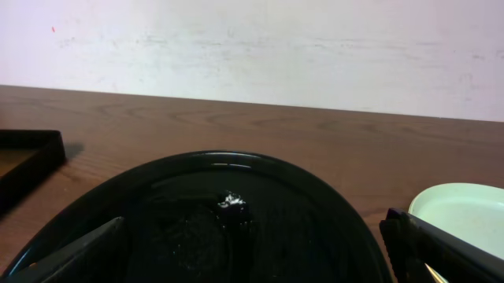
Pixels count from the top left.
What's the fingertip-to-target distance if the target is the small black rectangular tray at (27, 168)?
41.5cm in a straight line.

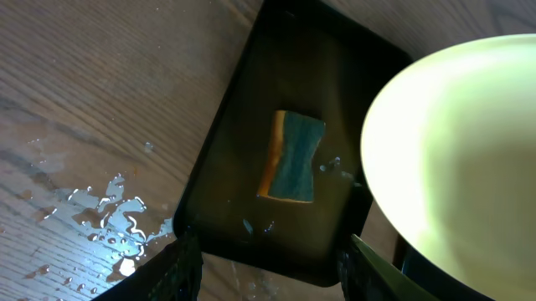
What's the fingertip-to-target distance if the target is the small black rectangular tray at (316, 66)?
25.9cm in a straight line.

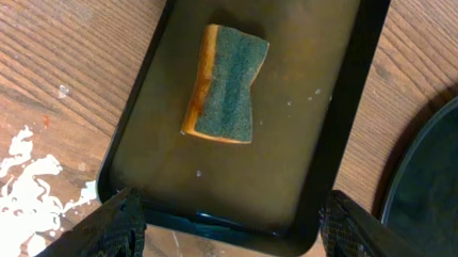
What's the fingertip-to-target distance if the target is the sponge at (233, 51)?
19.5cm in a straight line.

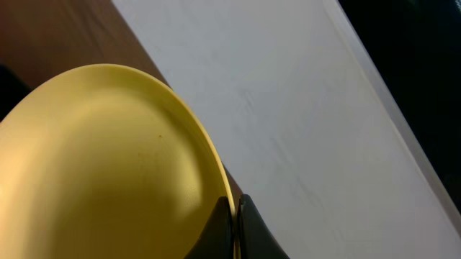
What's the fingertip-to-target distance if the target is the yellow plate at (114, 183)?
7.5cm in a straight line.

